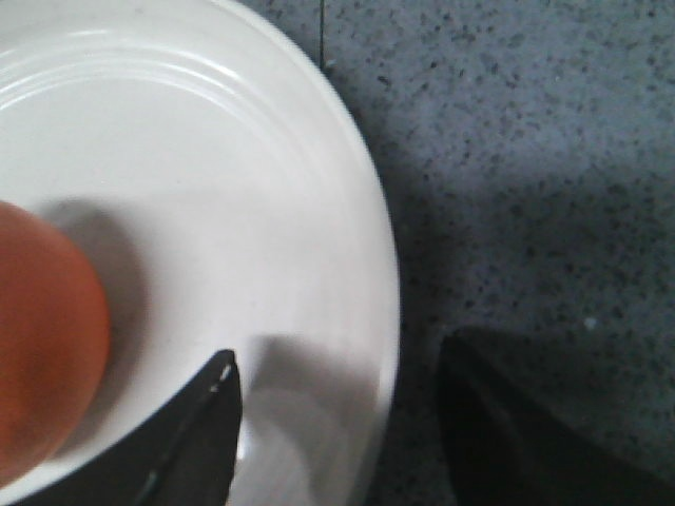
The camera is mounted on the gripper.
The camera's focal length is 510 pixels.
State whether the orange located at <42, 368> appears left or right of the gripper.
The answer is left.
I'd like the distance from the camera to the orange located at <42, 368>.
10.7 centimeters from the camera.
